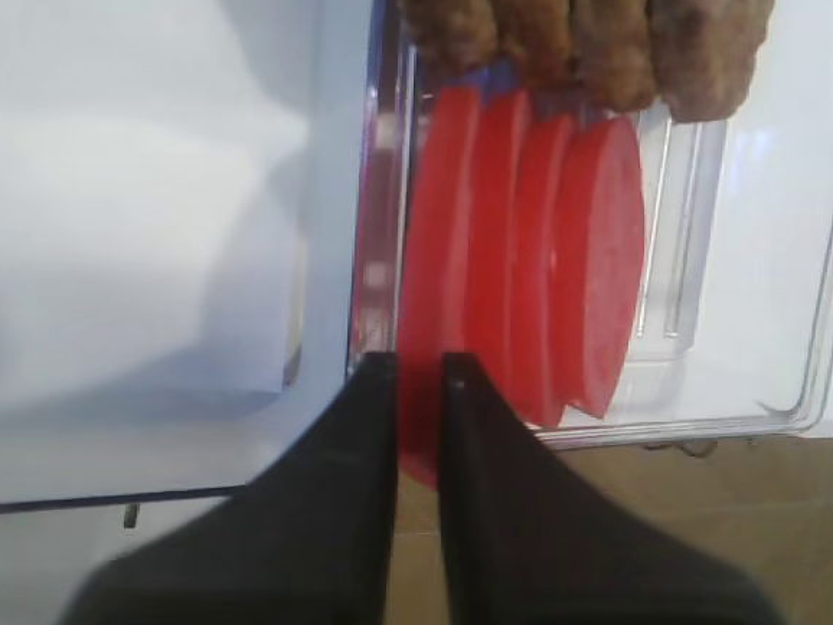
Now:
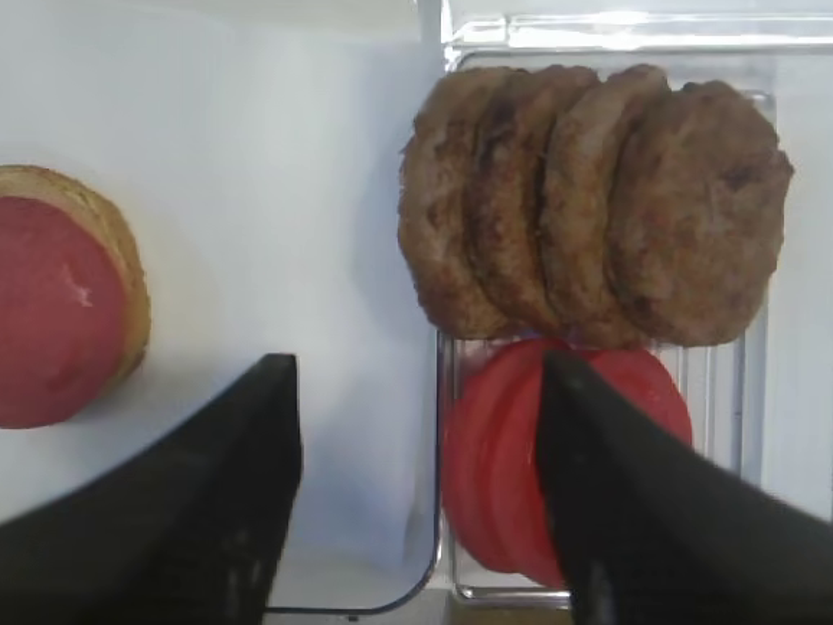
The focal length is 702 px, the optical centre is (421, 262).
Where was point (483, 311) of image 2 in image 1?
[483, 10]
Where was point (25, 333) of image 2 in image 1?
out of view
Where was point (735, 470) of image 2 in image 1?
[672, 291]
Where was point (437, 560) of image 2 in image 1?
hidden
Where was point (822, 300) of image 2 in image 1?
[777, 95]
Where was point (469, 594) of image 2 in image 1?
hidden
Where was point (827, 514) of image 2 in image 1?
[749, 339]
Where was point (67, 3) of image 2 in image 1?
out of view
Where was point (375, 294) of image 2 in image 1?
[254, 26]
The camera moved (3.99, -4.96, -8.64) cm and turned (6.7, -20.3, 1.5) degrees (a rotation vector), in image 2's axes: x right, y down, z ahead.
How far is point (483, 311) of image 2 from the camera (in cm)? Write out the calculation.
Same point in image 1: (483, 10)
Lens distortion: small
With the camera's turn undone = (483, 10) rotated by (-6.7, 20.3, -1.5) degrees = (740, 75)
Shift in x = 740 − 483 = 257 px
Pixels from centre = 740 − 421 = 319 px
Depth = (focal length × move right − pixels from centre × move ahead) / shift = (702 × 3.99 − 319 × (-8.64)) / 257 = (2800.98 − (-2756.16)) / 257 = 5557.14 / 257 = 21.6 cm
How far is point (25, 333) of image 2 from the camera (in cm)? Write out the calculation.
Same point in image 1: out of view, so can't triangulate
Estimated depth ≈ 25.3 cm
